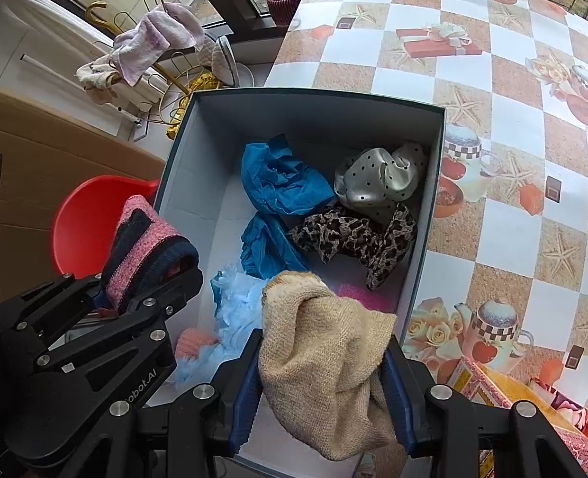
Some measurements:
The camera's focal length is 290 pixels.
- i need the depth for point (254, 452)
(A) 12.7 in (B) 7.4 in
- (B)
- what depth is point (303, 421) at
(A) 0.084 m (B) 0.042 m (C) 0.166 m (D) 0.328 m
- (A)
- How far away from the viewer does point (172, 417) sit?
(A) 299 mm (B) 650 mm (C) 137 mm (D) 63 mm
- (D)
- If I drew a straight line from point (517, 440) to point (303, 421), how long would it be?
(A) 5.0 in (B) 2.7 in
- (B)
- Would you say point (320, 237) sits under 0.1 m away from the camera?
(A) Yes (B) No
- (B)
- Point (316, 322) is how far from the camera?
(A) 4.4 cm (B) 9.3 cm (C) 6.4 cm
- (B)
